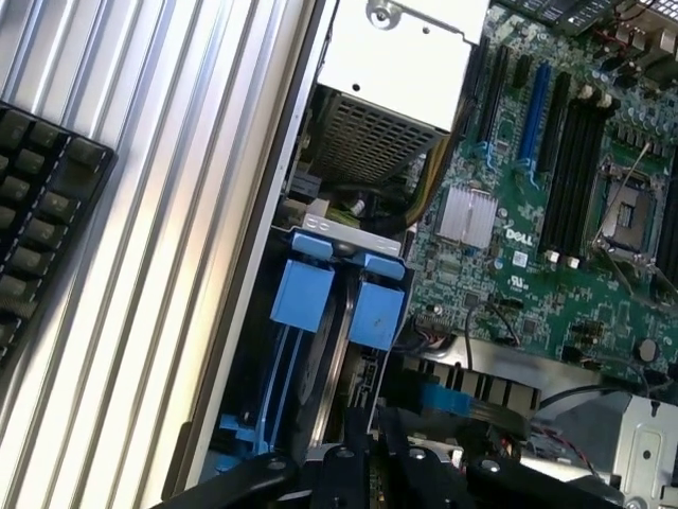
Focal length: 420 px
**Question:** Which object, the point near (300,293) or the point at (611,41), has more distance to the camera?
**Answer:** It would be the point at (611,41).

**Question:** Check whether the distance from the camera to the point at (431,481) is below 4.3 centimetres.
**Answer:** No.

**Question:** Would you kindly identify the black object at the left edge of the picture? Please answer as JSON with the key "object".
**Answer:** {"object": "keyboard"}

**Question:** Give me the depth of the dark keyboard near (42,203).
**Answer:** 26.1 centimetres, roughly.

**Question:** How far back from the lens is the point at (455,419)?
**Answer:** About 24.1 centimetres from the camera.

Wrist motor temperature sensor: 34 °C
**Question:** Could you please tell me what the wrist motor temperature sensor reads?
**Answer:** The wrist motor temperature sensor reads 34 °C.

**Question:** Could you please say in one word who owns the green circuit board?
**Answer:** Unknown

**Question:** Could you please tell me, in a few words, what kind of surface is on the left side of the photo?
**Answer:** A ridged, silvery metal surface.

